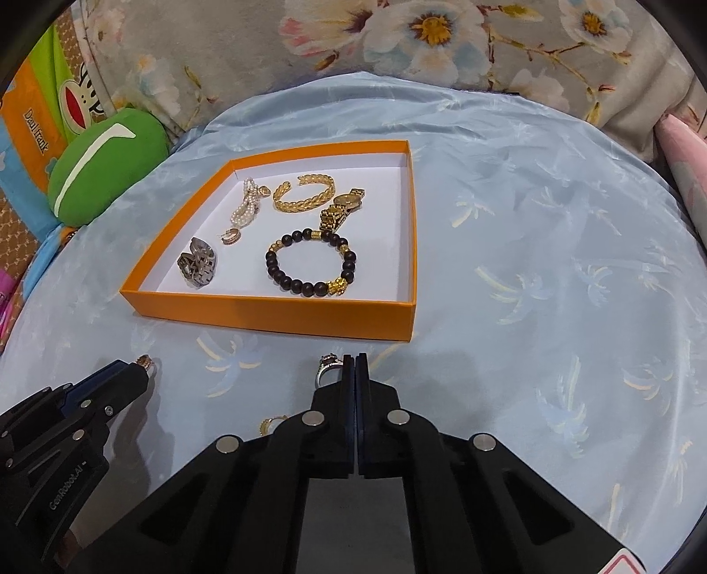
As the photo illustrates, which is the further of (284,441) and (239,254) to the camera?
(239,254)

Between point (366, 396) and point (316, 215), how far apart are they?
0.168 m

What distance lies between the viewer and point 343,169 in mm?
268

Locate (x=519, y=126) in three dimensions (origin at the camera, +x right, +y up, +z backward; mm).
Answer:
(227, 237, -273)

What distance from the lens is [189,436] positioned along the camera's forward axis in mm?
111

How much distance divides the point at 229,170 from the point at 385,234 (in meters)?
0.215

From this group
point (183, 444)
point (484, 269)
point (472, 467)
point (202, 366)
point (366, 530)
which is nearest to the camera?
point (472, 467)

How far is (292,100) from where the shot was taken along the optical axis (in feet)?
1.188

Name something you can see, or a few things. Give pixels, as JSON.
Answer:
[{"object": "silver ring", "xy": [327, 365]}]

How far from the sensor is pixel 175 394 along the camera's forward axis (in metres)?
0.128

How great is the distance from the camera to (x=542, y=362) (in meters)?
0.116

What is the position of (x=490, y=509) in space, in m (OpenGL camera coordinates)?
(0.031, -0.049, -0.043)

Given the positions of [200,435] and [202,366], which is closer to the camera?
[200,435]

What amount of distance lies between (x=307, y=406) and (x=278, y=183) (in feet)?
0.783

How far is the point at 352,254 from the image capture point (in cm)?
17.3

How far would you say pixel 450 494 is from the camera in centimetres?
4.8

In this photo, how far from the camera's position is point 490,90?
0.352 metres

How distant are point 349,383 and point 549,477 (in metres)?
0.104
